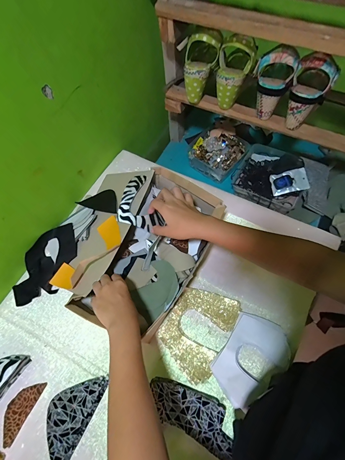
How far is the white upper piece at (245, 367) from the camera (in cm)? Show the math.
Edge pixels: (279, 326), (232, 407)
Actual span parallel to the image plane ≈ 18.0 cm
Apparent span = √((279 − 232)² + (407 − 326)²) = 94 px
Focal length ≈ 250 px
Depth = focal length × actual span / apparent span = 250 × 18.0 / 94 = 47.9 cm
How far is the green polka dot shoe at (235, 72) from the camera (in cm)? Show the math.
Edge pixels: (243, 35), (224, 110)
Actual span parallel to the image plane ≈ 17.8 cm
Apparent span = √((243 − 224)² + (110 − 35)²) = 77 px
Depth = focal length × actual span / apparent span = 250 × 17.8 / 77 = 57.8 cm
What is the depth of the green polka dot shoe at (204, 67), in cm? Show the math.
Edge pixels: (209, 28), (189, 103)
Actual span parallel to the image plane ≈ 18.2 cm
Apparent span = √((209 − 189)² + (103 − 28)²) = 78 px
Depth = focal length × actual span / apparent span = 250 × 18.2 / 78 = 58.3 cm
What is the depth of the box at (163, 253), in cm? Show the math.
Edge pixels: (188, 180), (99, 326)
Actual span parallel to the image plane ≈ 36.9 cm
Apparent span = √((188 − 99)² + (326 − 180)²) = 171 px
Depth = focal length × actual span / apparent span = 250 × 36.9 / 171 = 53.9 cm
